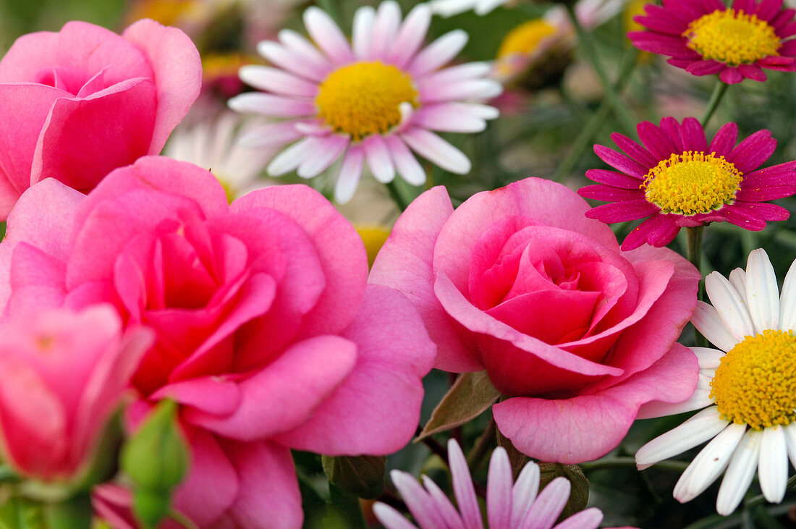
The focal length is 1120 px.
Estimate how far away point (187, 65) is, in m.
0.21
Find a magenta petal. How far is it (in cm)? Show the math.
Position in the image: (594, 412)
Endpoints: (512, 442), (697, 372)
Size in pixels = sqrt((697 - 512)^2 + (442 - 372)^2) = 198 px
Physical size ≈ 3.3 cm
Depth = focal length * physical size / size in pixels = 1120 * 3.3 / 198 = 18.7 cm
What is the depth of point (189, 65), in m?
0.21
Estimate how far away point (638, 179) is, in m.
0.21
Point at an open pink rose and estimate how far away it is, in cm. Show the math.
Position in the image: (547, 312)
Endpoints: (404, 214), (681, 400)
Size in pixels = sqrt((681 - 404)^2 + (400 - 214)^2) = 334 px
Physical size ≈ 5.8 cm
Depth = focal length * physical size / size in pixels = 1120 * 5.8 / 334 = 19.4 cm
